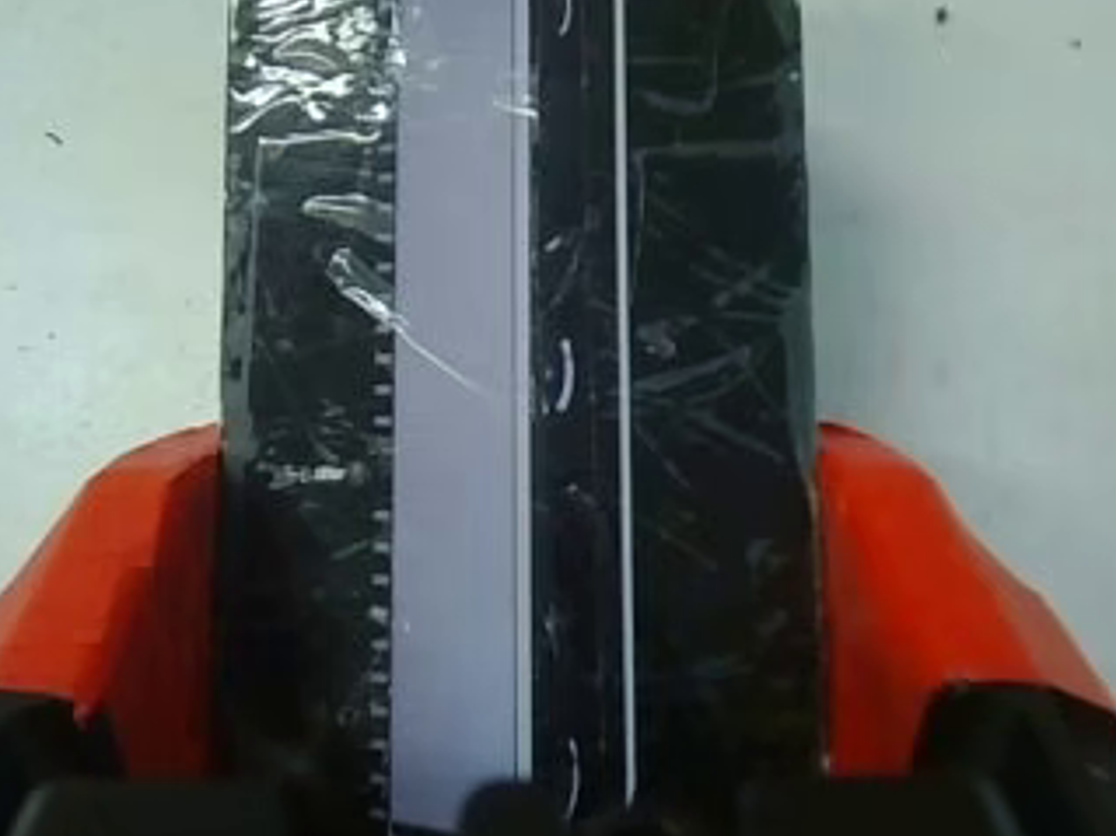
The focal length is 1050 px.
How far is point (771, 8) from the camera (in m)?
0.109
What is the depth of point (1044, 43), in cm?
14.3
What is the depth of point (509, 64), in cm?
11.1
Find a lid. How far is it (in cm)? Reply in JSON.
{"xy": [519, 302], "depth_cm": 10.8}
